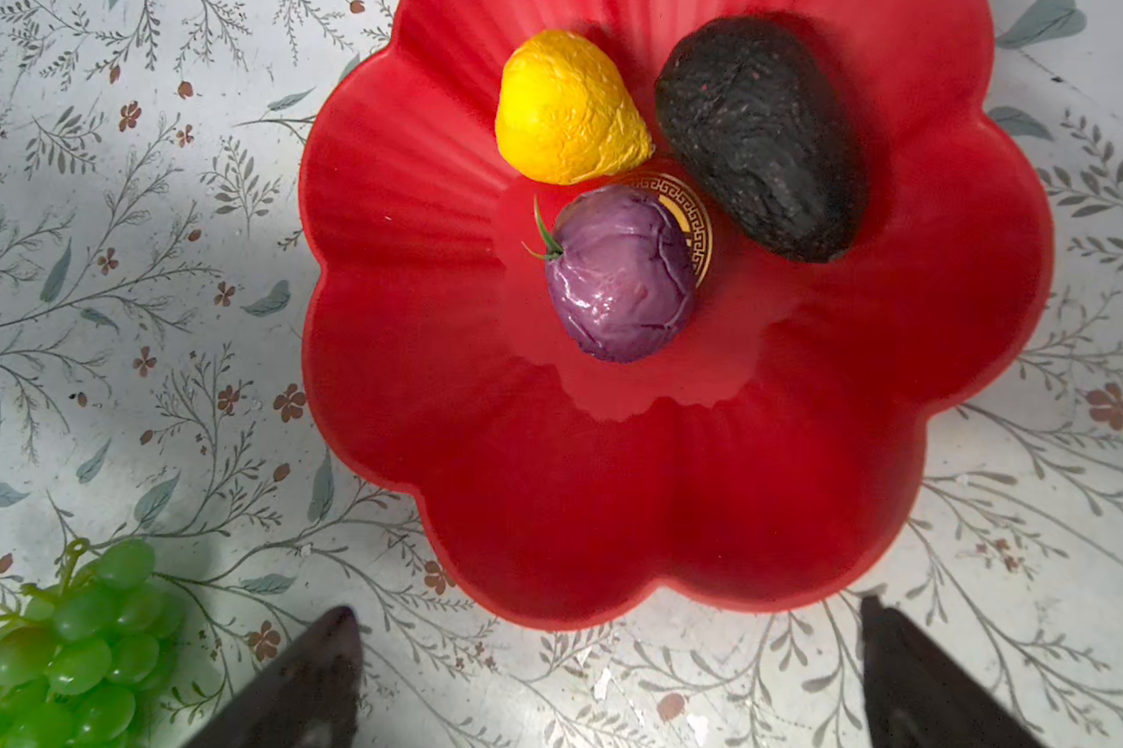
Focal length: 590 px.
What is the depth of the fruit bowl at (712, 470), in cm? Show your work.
Actual span ≈ 22.8 cm
Edge pixels: (381, 50), (927, 417)
Span in the image = sqrt((927 - 381)^2 + (417 - 50)^2) = 658 px
Distance = focal length * actual span / span in the image = 590 * 22.8 / 658 = 20.4 cm
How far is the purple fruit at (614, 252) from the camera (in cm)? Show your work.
Actual span ≈ 5.5 cm
Edge pixels: (596, 190), (644, 357)
Span in the image = sqrt((644 - 596)^2 + (357 - 190)^2) = 174 px
Distance = focal length * actual span / span in the image = 590 * 5.5 / 174 = 18.6 cm
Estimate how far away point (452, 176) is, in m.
0.257
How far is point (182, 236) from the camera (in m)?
0.307
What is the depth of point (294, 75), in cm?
30.7
